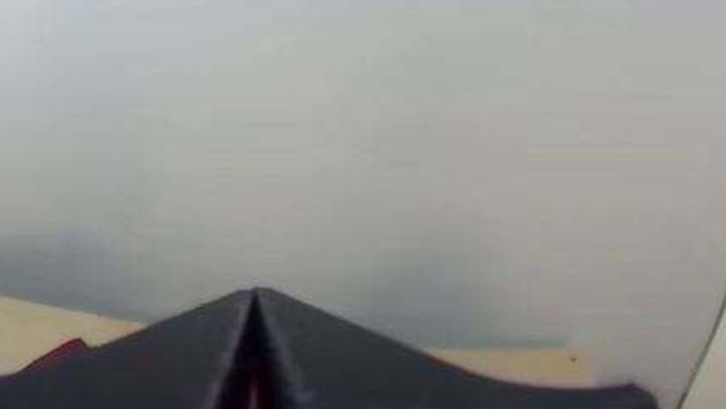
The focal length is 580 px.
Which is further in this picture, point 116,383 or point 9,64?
point 9,64

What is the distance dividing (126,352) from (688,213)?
0.854 metres

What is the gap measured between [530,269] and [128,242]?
0.597 metres

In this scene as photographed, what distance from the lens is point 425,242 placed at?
31.11 inches

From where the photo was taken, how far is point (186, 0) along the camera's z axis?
66.5 cm

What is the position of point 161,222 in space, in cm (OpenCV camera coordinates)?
(-29.1, 2.8, 80.5)

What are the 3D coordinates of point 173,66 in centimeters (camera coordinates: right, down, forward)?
(-24.3, -17.9, 70.3)

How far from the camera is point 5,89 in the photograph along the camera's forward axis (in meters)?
0.729

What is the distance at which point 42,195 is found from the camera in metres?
0.802

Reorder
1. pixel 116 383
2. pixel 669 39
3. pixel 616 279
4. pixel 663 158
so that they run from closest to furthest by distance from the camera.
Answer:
pixel 116 383
pixel 669 39
pixel 663 158
pixel 616 279

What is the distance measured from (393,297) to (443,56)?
0.351 metres

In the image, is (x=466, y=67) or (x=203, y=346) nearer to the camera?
(x=203, y=346)

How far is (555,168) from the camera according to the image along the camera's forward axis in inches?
28.84

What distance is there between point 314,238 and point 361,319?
0.150m

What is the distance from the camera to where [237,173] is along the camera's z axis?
0.764 m

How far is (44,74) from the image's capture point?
0.716 metres

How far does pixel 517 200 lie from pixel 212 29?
455 millimetres

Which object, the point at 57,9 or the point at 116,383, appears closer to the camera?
the point at 116,383

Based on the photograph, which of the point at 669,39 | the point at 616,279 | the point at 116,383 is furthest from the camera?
the point at 616,279

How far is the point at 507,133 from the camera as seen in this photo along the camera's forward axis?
0.717 meters

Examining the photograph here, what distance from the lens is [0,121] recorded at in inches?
29.62

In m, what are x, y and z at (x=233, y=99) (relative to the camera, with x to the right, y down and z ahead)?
(-0.165, -0.135, 0.719)

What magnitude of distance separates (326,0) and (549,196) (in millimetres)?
386
